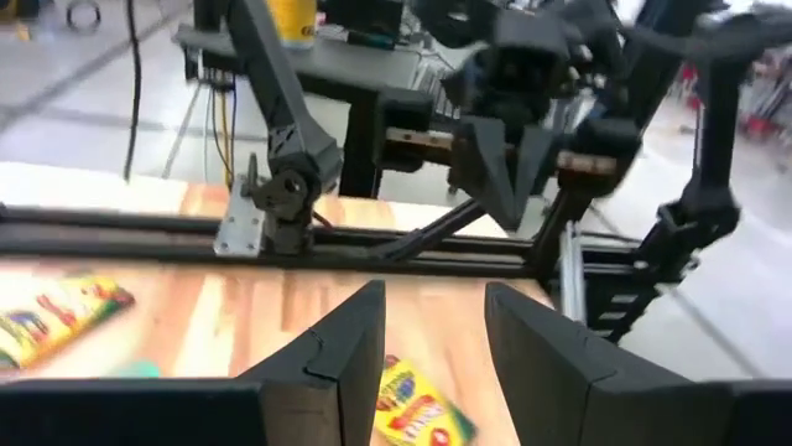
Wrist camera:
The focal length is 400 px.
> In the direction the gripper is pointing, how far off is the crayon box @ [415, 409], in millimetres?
203 millimetres
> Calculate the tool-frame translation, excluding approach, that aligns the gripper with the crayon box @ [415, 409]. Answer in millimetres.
right: 4 millimetres, down: 239 millimetres
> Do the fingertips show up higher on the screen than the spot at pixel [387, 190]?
no
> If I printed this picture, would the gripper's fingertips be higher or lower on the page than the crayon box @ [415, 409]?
higher
